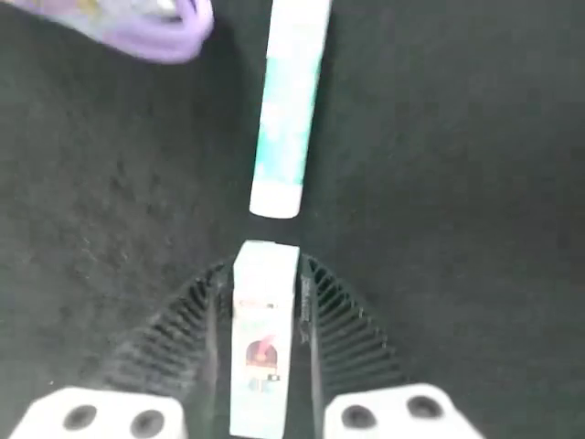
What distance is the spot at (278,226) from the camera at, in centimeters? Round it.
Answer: Estimated at 19 centimeters.
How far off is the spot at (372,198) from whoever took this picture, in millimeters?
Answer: Maybe 184 millimeters.
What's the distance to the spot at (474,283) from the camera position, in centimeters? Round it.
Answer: Close to 18 centimeters.
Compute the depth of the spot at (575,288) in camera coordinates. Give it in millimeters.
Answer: Maybe 179 millimeters.
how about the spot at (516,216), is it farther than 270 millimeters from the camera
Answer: Nope.
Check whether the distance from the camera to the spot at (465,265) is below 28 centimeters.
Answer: Yep.
